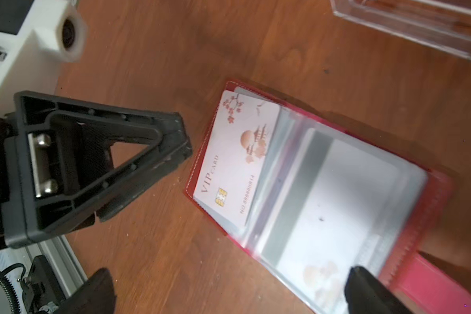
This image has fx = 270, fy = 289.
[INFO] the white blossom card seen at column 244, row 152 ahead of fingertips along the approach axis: 0.11 m
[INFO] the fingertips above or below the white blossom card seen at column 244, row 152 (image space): below
